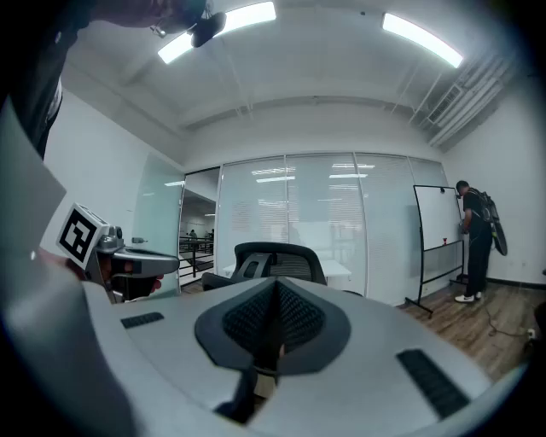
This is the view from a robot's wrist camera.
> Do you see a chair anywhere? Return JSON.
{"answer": true}
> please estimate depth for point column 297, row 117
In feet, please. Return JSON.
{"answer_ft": 6.5}
